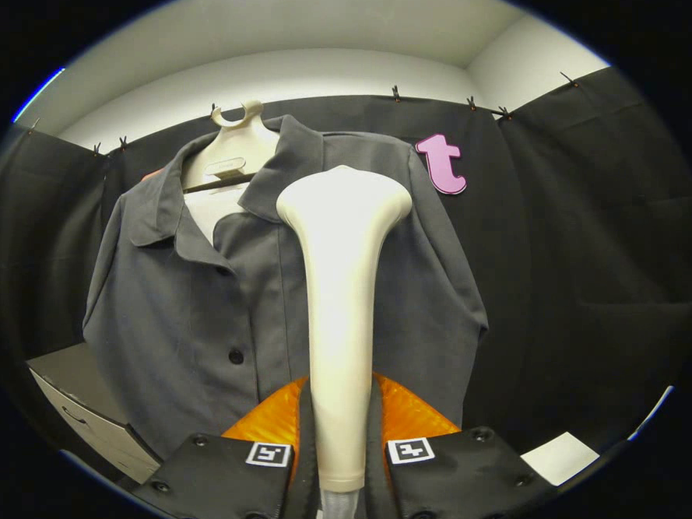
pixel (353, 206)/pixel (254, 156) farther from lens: pixel (254, 156)
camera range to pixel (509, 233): 90.2 cm
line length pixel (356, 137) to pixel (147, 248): 28.5 cm
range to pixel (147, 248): 23.1 cm
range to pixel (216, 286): 22.0 cm
